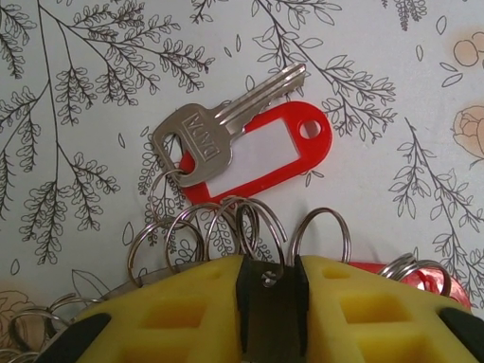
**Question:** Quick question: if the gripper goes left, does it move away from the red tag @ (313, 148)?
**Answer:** Yes.

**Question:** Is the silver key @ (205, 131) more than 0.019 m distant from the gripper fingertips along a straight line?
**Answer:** Yes.

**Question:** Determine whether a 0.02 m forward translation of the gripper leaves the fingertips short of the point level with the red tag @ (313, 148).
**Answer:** Yes.

